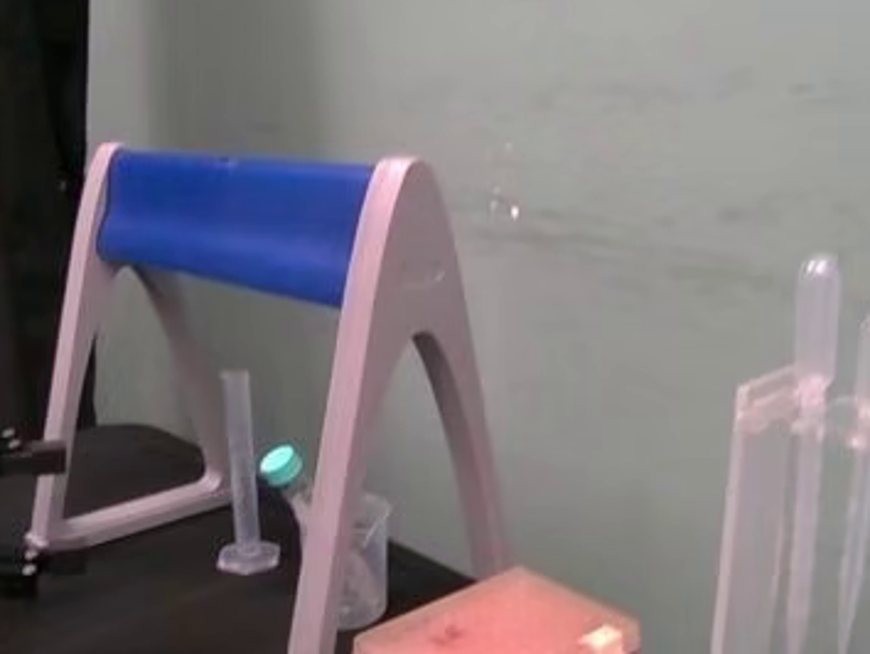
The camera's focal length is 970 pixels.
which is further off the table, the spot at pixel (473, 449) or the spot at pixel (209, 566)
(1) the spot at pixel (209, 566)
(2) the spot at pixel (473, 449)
(2) the spot at pixel (473, 449)
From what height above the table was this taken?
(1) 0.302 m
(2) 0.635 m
(1) 0.302 m
